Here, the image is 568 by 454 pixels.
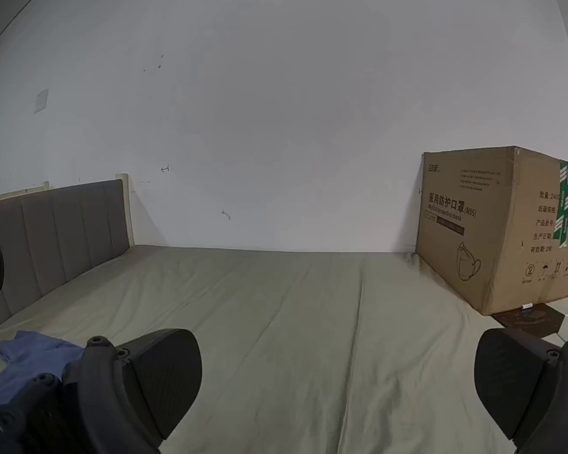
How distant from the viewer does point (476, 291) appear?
1.863ft

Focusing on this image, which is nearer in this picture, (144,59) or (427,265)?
(427,265)

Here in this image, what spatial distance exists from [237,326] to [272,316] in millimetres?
96

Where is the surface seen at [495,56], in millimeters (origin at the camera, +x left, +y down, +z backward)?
(-1075, -936, -749)

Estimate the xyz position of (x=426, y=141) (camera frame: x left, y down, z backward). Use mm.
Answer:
(-646, -402, -955)

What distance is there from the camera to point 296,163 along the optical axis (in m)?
1.060

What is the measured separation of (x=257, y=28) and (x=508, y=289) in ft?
4.763

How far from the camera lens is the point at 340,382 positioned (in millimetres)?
395

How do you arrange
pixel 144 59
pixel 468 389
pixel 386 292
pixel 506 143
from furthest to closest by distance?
pixel 144 59
pixel 506 143
pixel 386 292
pixel 468 389

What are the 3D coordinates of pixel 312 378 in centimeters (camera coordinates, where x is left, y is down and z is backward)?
(-4.2, 29.0, -41.3)

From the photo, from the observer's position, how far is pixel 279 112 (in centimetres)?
101.5

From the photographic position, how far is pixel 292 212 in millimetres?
1113

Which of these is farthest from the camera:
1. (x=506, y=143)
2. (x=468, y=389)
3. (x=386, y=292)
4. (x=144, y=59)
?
(x=144, y=59)

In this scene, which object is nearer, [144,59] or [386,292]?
[386,292]

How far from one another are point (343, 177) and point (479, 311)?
76.8cm

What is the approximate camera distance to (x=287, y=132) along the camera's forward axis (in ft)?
3.386

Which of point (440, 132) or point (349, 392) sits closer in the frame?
point (349, 392)

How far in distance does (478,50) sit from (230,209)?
1532 millimetres

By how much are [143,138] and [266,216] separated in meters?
0.780

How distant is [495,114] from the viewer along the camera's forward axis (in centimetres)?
84.4

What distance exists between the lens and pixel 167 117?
1079 mm

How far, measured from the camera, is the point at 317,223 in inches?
43.75

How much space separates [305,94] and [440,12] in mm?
882
